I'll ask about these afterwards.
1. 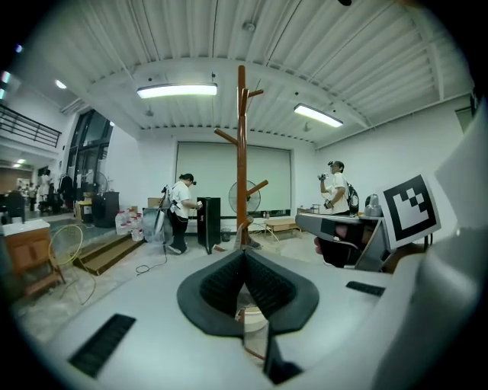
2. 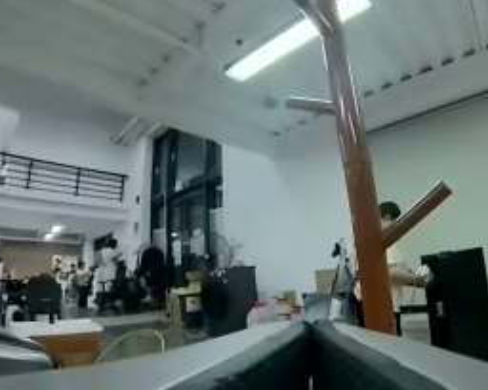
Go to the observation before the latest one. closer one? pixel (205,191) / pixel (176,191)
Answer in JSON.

{"result": "pixel (176,191)"}

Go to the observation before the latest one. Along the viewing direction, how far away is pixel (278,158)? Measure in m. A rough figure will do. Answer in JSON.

{"result_m": 4.5}

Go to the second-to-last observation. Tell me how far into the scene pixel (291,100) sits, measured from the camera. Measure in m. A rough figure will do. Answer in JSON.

{"result_m": 2.3}

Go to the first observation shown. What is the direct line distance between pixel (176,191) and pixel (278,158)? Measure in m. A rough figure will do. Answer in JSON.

{"result_m": 3.9}

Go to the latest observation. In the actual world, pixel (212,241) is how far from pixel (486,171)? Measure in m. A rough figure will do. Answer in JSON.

{"result_m": 5.2}

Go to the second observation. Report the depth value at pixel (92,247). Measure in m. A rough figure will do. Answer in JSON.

{"result_m": 6.9}

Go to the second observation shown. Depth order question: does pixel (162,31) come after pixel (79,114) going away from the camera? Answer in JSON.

{"result": false}

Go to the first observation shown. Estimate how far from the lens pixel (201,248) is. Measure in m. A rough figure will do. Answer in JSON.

{"result_m": 2.8}

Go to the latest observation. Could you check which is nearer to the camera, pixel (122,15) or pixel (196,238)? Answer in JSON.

{"result": "pixel (122,15)"}

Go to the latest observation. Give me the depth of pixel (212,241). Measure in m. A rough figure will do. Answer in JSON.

{"result_m": 6.3}

